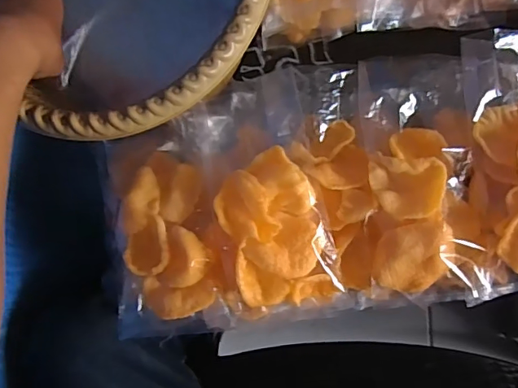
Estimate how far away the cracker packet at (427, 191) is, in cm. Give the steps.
Edge pixels: (417, 58), (435, 288)
Real size ~ 19.1 cm
Size in pixels = sqrt((435 - 417)**2 + (288 - 58)**2) = 231 px
Focal length ~ 480 px
Distance from the camera = focal length * real size / size in pixels = 480 * 19.1 / 231 = 39.7 cm
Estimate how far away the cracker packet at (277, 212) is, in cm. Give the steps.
Edge pixels: (290, 64), (290, 316)
Real size ~ 21.3 cm
Size in pixels = 316 - 64 = 252 px
Distance from the camera = focal length * real size / size in pixels = 480 * 21.3 / 252 = 40.6 cm
